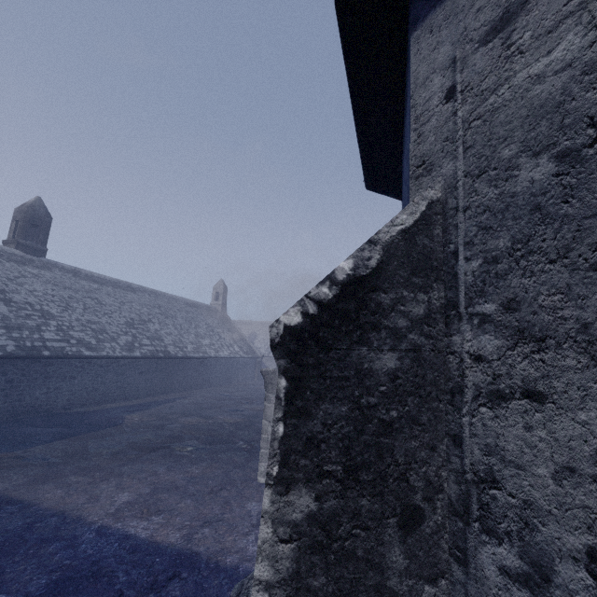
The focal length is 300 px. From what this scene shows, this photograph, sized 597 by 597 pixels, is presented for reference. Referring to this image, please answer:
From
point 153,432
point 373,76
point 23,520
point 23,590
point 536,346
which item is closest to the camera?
point 536,346

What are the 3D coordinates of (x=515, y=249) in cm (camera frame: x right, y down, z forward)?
(119, -27, 163)

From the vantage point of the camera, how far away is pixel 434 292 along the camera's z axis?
6.41 feet

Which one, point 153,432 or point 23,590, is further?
point 153,432

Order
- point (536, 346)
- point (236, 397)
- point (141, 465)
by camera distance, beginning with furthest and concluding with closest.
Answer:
point (236, 397) > point (141, 465) > point (536, 346)

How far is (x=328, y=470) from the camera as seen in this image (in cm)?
175

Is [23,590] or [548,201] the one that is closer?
[548,201]

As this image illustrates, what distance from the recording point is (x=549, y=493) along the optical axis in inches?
53.7

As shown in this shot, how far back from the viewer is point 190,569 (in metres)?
5.30

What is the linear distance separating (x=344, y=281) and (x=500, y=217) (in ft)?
3.16

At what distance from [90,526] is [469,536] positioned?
7936mm

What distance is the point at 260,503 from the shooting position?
305 inches

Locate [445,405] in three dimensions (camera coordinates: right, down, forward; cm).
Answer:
(90, 66, 184)

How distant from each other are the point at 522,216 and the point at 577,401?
0.95 metres

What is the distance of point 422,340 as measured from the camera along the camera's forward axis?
189 centimetres

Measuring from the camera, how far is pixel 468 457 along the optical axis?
1679mm

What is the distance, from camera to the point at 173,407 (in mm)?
18641

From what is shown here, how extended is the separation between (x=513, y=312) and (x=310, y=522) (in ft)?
5.36

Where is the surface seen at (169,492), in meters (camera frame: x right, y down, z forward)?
(-3.47, 5.19, 8.01)

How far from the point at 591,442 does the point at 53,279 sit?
25889 mm

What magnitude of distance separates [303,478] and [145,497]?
8163 millimetres

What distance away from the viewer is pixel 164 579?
5039mm

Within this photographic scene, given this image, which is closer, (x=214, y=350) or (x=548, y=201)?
(x=548, y=201)
